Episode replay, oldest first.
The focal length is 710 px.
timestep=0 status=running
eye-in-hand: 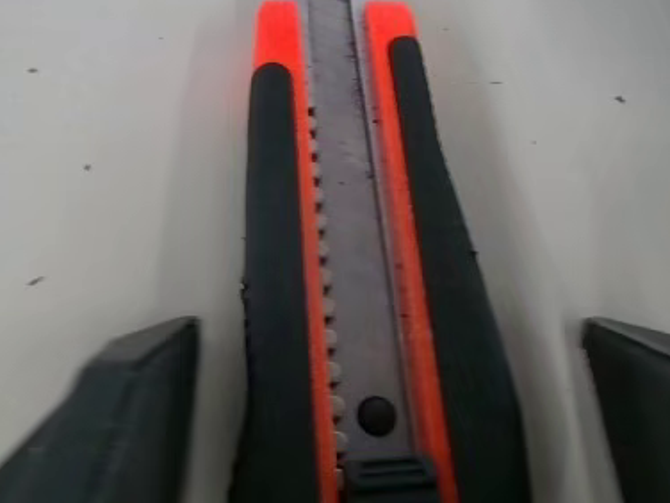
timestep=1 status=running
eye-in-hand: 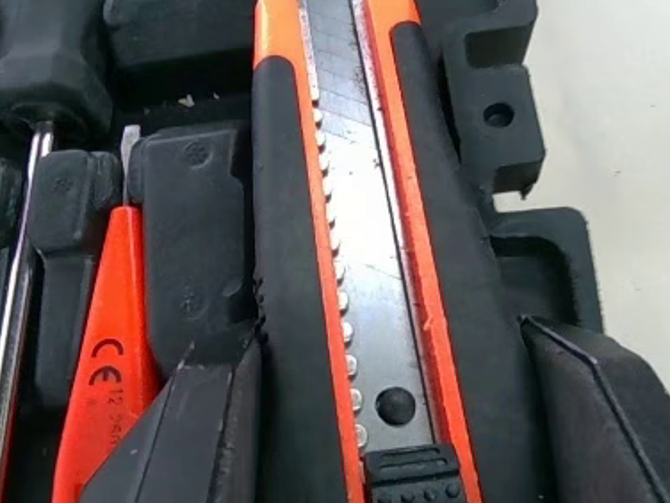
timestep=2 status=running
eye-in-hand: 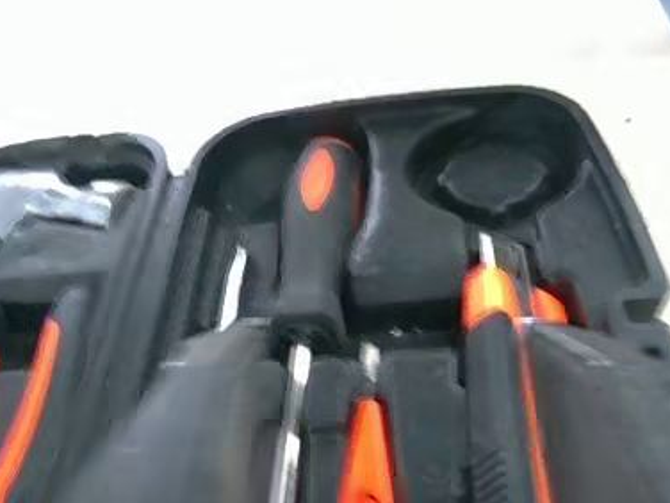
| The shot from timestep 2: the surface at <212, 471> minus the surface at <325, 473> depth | -9.3 cm |
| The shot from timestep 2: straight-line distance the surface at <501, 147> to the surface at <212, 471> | 20.0 cm |
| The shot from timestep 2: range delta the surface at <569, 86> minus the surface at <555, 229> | 8.9 cm |
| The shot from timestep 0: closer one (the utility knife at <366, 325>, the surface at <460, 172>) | The utility knife at <366, 325> |
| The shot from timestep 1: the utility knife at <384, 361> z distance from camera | 9.1 cm |
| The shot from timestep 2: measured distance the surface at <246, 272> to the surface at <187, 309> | 2.4 cm |
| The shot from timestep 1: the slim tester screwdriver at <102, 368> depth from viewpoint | 11.3 cm |
